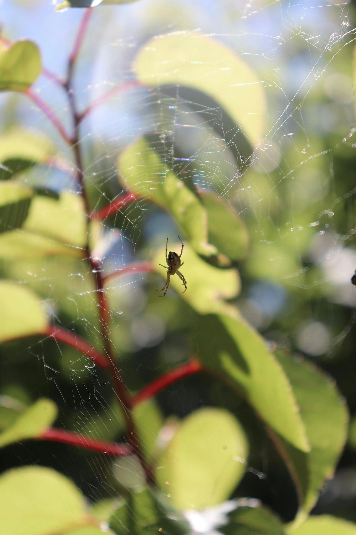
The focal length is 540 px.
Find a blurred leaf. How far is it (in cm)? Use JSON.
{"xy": [316, 425], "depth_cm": 18.8}
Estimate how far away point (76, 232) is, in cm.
20.9
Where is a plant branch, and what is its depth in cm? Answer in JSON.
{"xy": [93, 262], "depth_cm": 20.5}
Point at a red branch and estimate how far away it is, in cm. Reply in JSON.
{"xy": [86, 442], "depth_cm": 20.6}
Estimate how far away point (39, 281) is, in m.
0.296
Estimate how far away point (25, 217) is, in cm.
20.4
